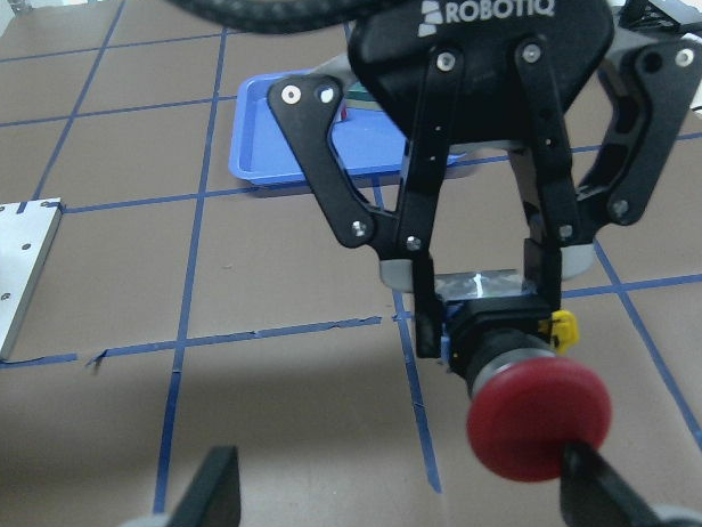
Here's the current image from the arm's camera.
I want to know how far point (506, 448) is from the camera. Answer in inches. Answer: 5.5 in
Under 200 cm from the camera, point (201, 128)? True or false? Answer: true
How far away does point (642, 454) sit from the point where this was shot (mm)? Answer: 451 mm
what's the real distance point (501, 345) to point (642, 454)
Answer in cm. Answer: 39.4 cm
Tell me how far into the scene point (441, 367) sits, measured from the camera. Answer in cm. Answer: 52.3 cm
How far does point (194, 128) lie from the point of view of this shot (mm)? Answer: 837 mm
